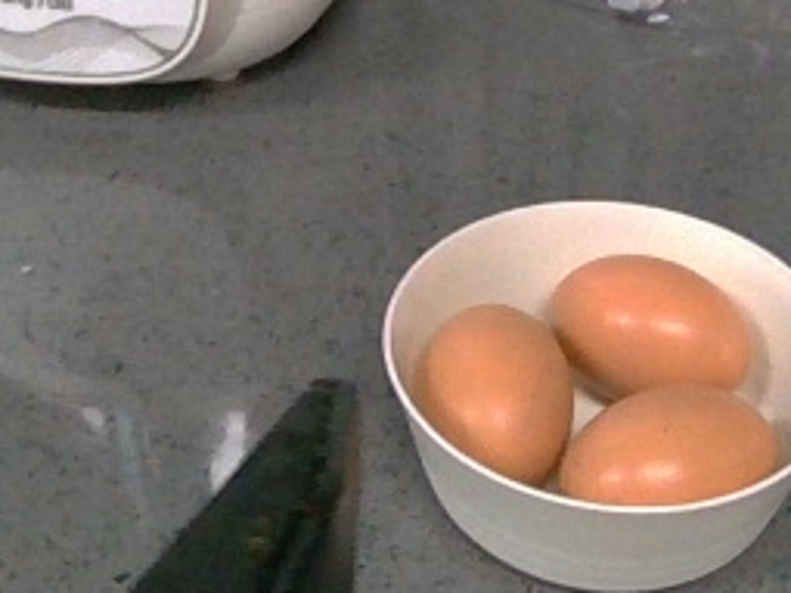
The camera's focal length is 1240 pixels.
In this photo, the way the white bowl seen at (510, 259) must go, left or right, to reach the smooth orange-brown egg seen at (677, 445) is right.
For the smooth orange-brown egg seen at (677, 445) versus the white bowl seen at (510, 259) in the camera frame, the vertical direction is down.
